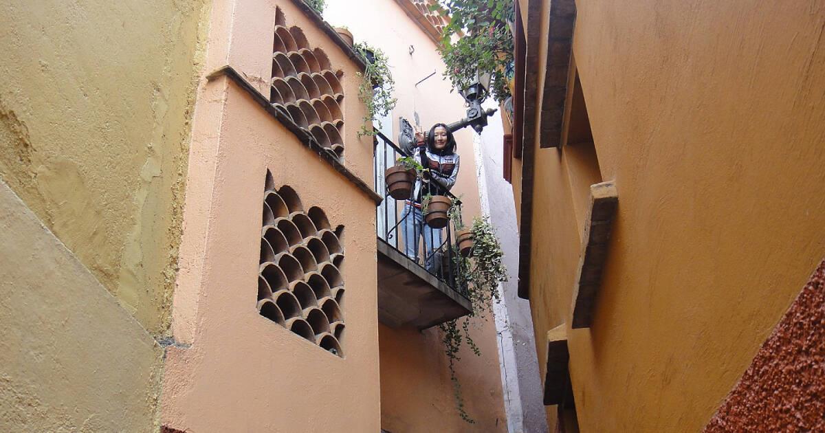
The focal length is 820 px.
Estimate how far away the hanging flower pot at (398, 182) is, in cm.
755.9
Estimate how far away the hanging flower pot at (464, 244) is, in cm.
868.0
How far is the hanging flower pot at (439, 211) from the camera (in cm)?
815.6
